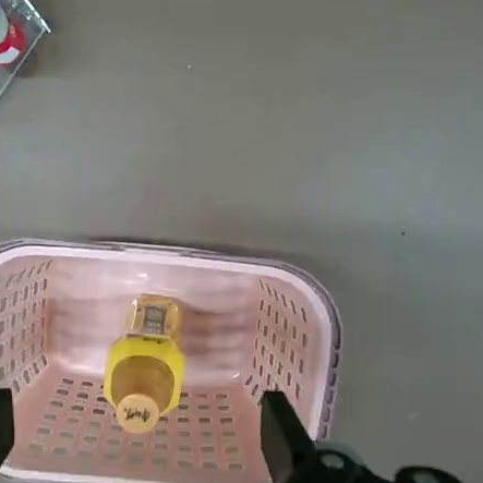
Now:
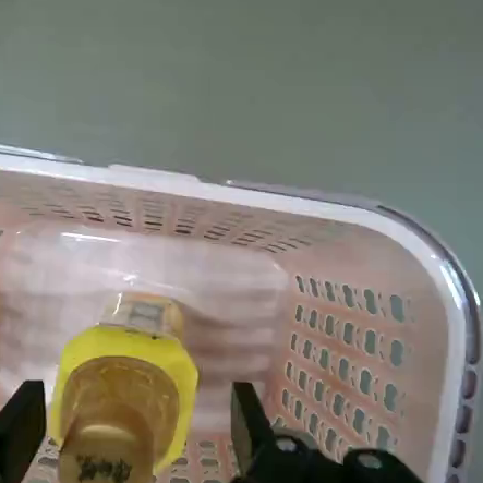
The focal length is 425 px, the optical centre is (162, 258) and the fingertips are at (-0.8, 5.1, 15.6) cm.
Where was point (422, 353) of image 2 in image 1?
[313, 343]
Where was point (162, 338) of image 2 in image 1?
[164, 342]
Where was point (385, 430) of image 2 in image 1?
[298, 384]
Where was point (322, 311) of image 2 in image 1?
[273, 306]
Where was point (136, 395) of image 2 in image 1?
[150, 378]
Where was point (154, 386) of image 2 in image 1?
[159, 372]
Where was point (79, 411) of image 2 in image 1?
[121, 387]
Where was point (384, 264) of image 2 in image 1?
[293, 292]
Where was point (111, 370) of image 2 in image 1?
[136, 363]
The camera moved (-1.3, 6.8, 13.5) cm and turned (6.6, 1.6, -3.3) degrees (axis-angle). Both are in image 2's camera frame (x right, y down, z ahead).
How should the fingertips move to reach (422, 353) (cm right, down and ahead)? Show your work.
Match in image 1: (313, 343)
Lens distortion: small
Corrected for the turn = (313, 343) rotated by (-6.6, -1.6, 3.3) degrees = (298, 403)
Disparity in x = 298 - 422 = -124 px
Pixels from centre = 298 - 162 = 136 px
Depth = (focal length · move right - pixels from centre · move ahead) / disparity = (425 · (-1.3) - 136 · 13.5) / (-124) = (-552.5 - 1836) / (-124) = -2388.5 / (-124) = 19.3 cm
Right of the camera ≈ 12.0 cm
Down from the camera ≈ 4.4 cm
From the fingertips = (right, down, depth) - fingertips = (12.0, 4.4, 19.3) - (-0.8, 5.1, 15.6) = (12.8, -0.7, 3.7) cm
Between the fingers? no
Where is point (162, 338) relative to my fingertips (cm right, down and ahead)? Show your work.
Match in image 1: (164, 342)
Lens distortion: small
Corrected for the turn = (164, 342) rotated by (-6.6, -1.6, 3.3) degrees = (146, 394)
Disparity in y = 394 - 338 = 56 px
Pixels from centre = 394 - 258 = 136 px
Depth = (focal length · move down - pixels from centre · move ahead) / disparity = (425 · 6.8 - 136 · 13.5) / 56 = (2890 - 1836) / 56 = 1054 / 56 = 18.8 cm
Right of the camera = (x - centre x) · depth / focal length = (162 - 162) · 18.8 / 425 = 0.0 cm
Down from the camera = (y - centre y) · depth / focal length = (338 - 258) · 18.8 / 425 = 3.5 cm
From the fingertips = (right, down, depth) - fingertips = (0.0, 3.5, 18.8) - (-0.8, 5.1, 15.6) = (0.8, -1.6, 3.2) cm
Between the fingers? no
